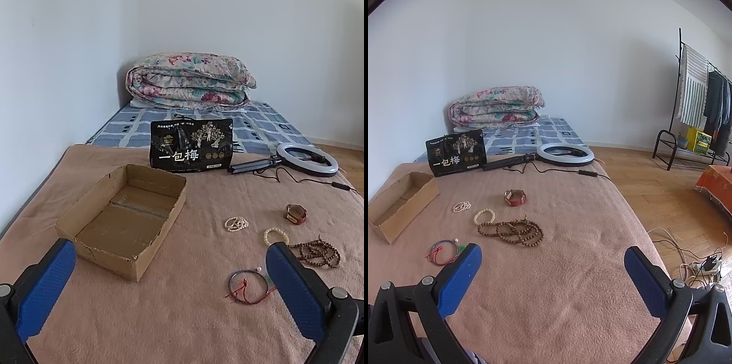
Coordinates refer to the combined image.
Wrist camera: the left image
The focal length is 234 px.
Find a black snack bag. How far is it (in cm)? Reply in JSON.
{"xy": [192, 145], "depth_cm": 63.3}
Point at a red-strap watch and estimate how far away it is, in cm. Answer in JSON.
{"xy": [296, 213], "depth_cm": 49.5}
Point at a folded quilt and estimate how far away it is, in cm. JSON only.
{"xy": [190, 81], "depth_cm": 123.2}
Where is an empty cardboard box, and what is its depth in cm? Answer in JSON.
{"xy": [126, 221], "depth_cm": 46.8}
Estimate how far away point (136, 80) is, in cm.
121.5
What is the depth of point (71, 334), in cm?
25.6
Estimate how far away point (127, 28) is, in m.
1.22
